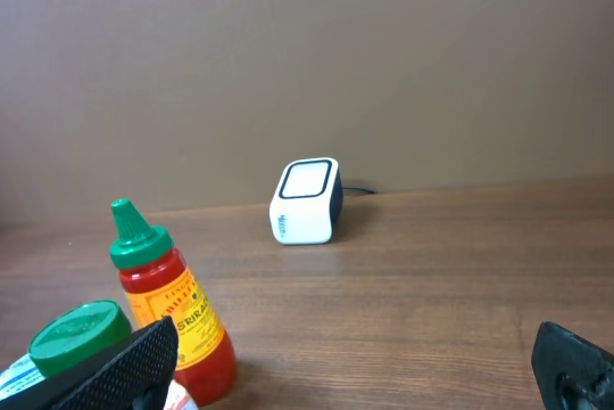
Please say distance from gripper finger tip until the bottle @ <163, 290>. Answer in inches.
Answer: 8.7
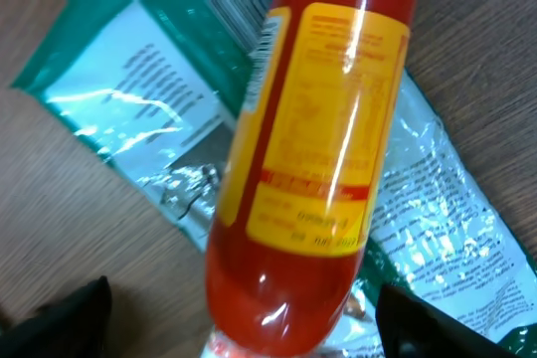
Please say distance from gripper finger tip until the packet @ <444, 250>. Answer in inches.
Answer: 4.2
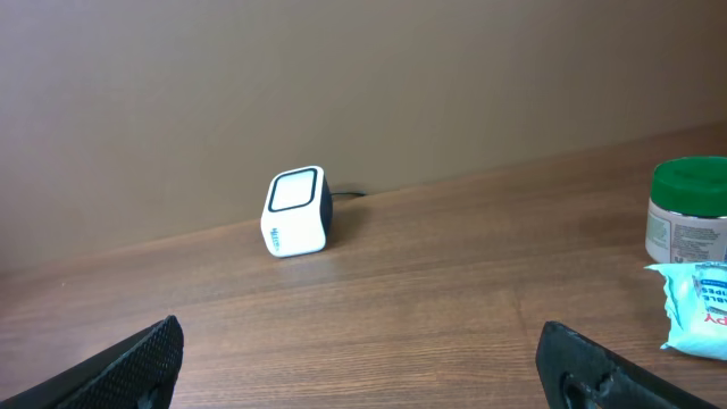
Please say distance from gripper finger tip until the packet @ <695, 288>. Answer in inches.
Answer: 11.5
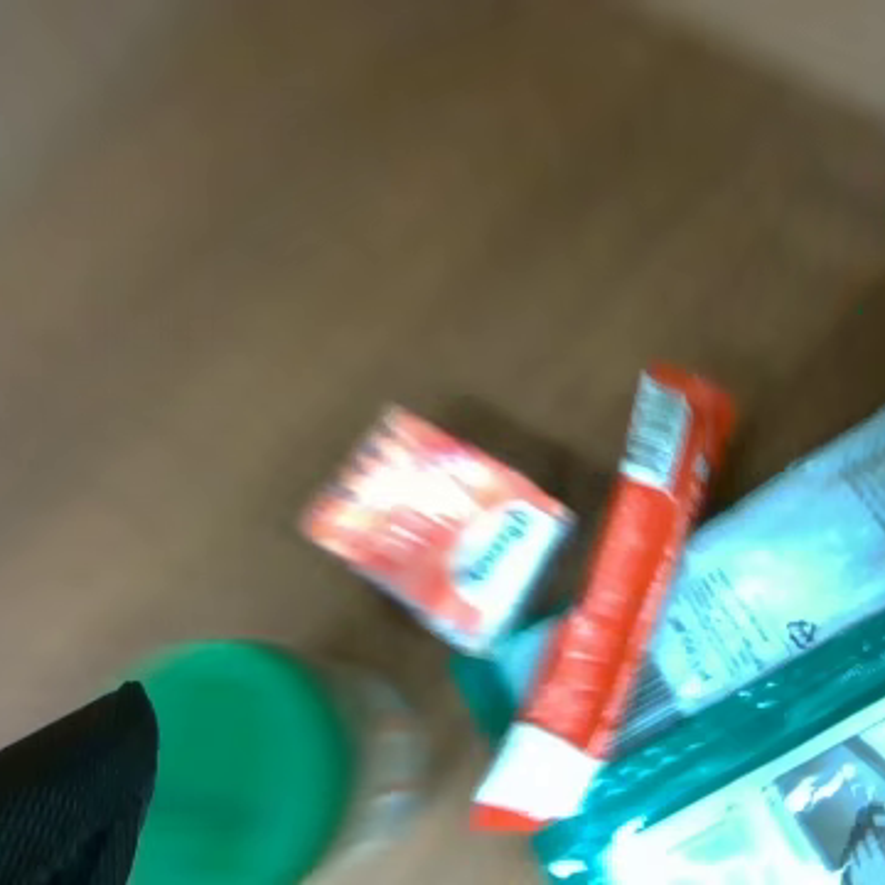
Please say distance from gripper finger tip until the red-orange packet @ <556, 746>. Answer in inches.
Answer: 4.6
